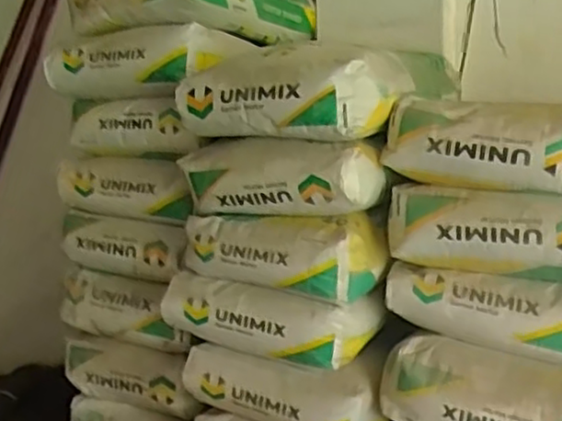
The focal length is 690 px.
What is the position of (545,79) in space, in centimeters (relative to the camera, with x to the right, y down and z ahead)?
(59.0, -29.2, 150.8)

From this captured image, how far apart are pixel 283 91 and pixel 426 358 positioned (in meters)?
0.474

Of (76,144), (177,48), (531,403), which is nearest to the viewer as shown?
(531,403)

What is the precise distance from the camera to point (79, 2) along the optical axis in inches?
55.74

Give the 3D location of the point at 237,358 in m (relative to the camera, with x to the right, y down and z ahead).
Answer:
(-0.075, 0.258, 1.217)

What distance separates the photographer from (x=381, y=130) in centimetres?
111.8

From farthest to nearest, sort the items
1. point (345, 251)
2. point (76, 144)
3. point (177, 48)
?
point (76, 144) > point (177, 48) > point (345, 251)

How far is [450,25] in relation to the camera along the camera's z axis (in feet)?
4.971

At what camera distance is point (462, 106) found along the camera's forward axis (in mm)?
1089

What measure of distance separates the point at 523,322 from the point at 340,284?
0.284m

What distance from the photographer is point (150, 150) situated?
1413 millimetres

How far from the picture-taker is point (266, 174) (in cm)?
114.5

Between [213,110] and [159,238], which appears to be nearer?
[213,110]

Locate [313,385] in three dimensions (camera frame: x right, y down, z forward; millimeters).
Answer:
(54, 292, 1156)

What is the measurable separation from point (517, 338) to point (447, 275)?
0.141 m

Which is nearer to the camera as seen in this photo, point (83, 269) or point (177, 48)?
point (177, 48)

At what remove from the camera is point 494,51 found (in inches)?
58.20

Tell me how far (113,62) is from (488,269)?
812 mm

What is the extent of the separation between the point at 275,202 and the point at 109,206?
435 millimetres

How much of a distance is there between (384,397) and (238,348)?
0.878 ft

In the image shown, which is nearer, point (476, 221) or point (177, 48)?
point (476, 221)

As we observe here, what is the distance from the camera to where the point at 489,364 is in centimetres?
103.8

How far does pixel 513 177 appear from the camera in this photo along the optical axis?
0.987 meters
